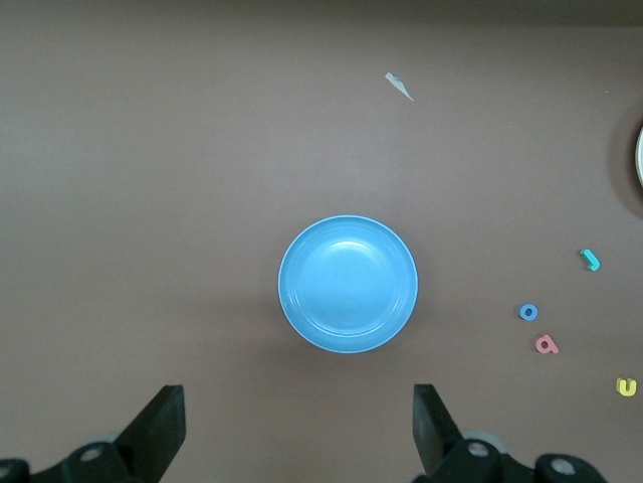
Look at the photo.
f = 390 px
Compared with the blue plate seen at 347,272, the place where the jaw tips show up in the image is lower.
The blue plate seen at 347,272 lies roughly 40.6 cm from the fingertips.
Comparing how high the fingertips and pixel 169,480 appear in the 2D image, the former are higher.
